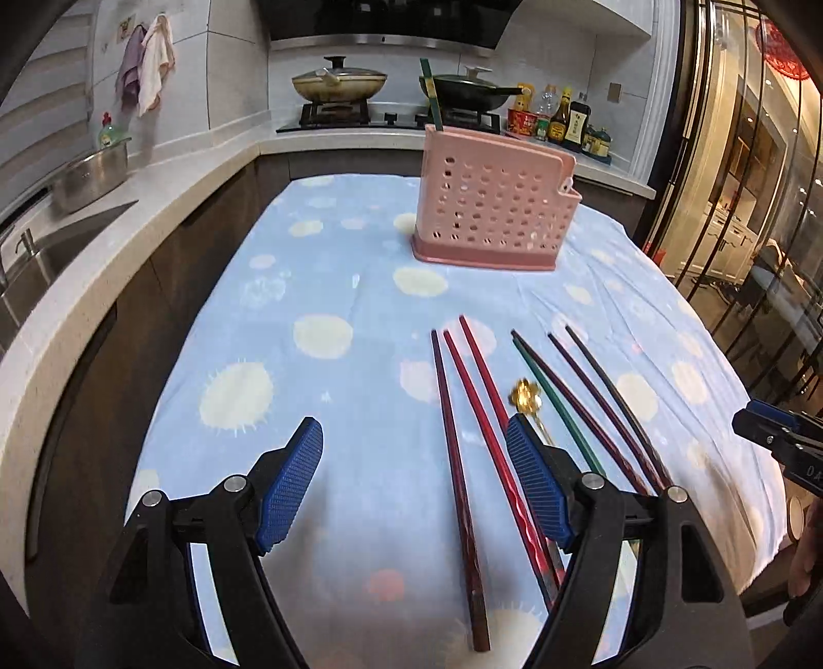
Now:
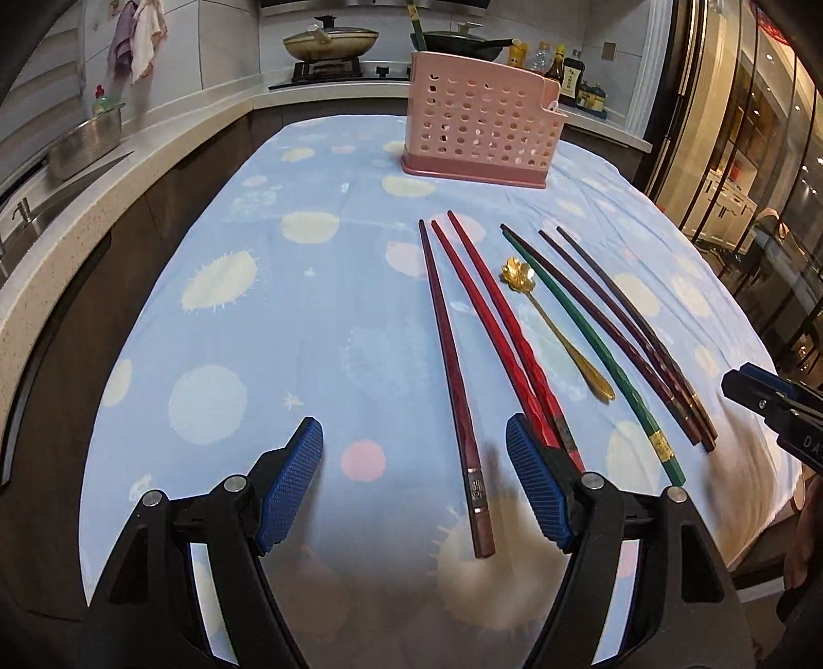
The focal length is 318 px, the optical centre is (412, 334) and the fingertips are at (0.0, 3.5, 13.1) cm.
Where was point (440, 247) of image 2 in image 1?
[453, 365]
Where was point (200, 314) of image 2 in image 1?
[221, 435]
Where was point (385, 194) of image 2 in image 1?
[398, 292]
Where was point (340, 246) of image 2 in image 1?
[354, 364]
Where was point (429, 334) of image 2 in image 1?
[441, 467]
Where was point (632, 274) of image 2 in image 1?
[634, 371]
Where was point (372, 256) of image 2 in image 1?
[386, 378]
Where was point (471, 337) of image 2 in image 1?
[479, 469]
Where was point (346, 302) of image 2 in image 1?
[364, 433]
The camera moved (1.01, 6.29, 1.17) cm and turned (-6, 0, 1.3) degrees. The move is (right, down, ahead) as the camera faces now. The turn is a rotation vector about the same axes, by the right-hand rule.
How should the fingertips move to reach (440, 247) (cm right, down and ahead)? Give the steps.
Match in image 1: (453, 365)
Lens distortion: small
Corrected for the turn = (453, 365) rotated by (6, 0, -1.3) degrees = (453, 331)
Parallax in y = 331 - 247 = 84 px
Pixels from centre = 331 - 334 = -3 px
Depth = (focal length * move down - pixels from centre * move ahead) / parallax = (318 * 6.29 - (-3) * 1.17) / 84 = (2000.22 - (-3.51)) / 84 = 2003.73 / 84 = 23.9 cm
Right of the camera ≈ 2.2 cm
Down from the camera ≈ -6.7 cm
Offset = (right, down, depth) - fingertips = (2.2, -6.7, 23.9) - (0.0, 3.5, 13.1) = (2.2, -10.2, 10.8) cm
Between the fingers? no
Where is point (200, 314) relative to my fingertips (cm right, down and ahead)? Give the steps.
Match in image 1: (221, 435)
Lens distortion: too large to triangulate
Depth by eye ≈ 17.2 cm
Right of the camera ≈ -13.7 cm
Down from the camera ≈ -1.3 cm
Offset = (right, down, depth) - fingertips = (-13.7, -1.3, 17.2) - (0.0, 3.5, 13.1) = (-13.7, -4.8, 4.1) cm
Between the fingers? no
